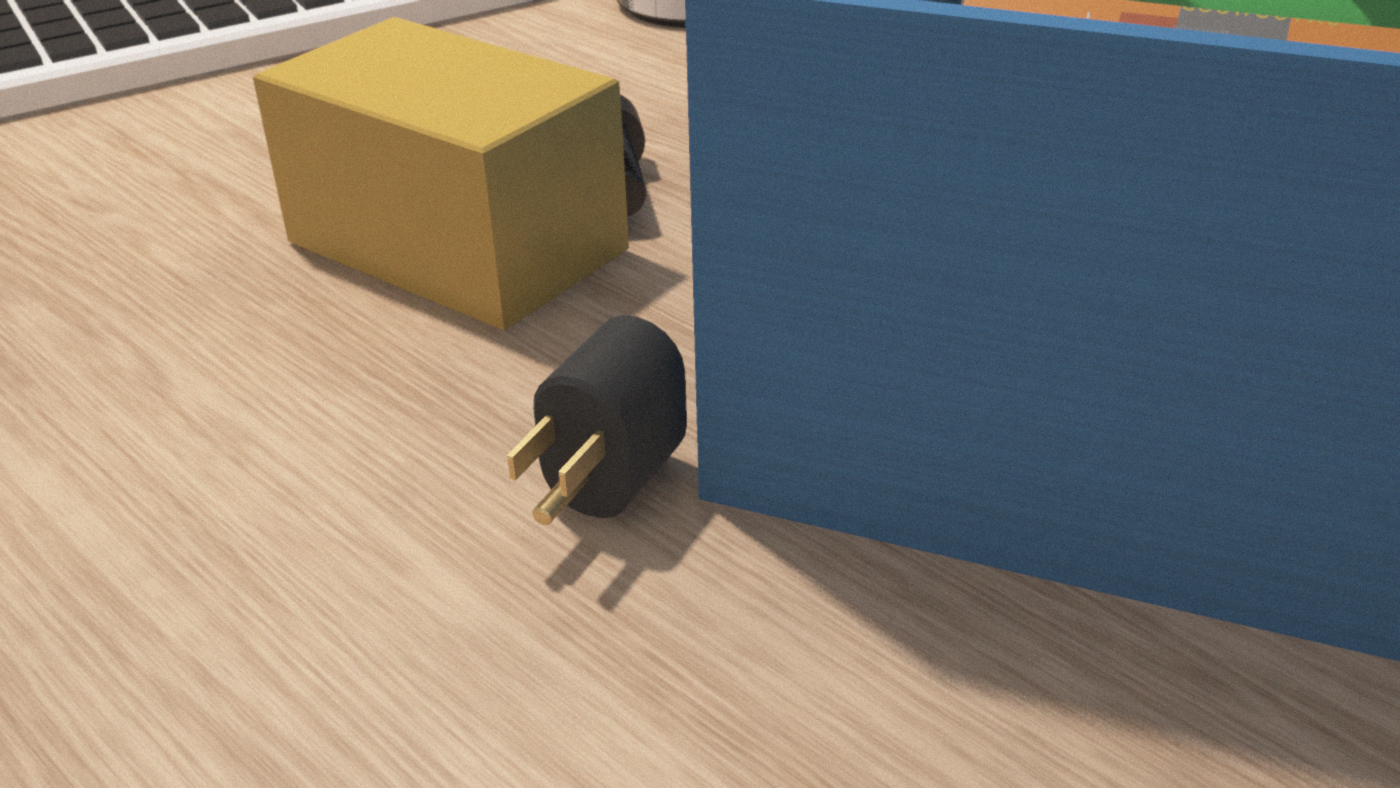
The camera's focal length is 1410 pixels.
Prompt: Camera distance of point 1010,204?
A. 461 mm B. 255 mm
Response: B.

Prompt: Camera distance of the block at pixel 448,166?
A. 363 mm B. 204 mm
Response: A.

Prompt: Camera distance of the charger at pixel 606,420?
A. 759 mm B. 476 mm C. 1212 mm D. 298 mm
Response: D.

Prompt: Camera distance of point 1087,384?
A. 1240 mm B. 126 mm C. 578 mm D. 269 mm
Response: D.

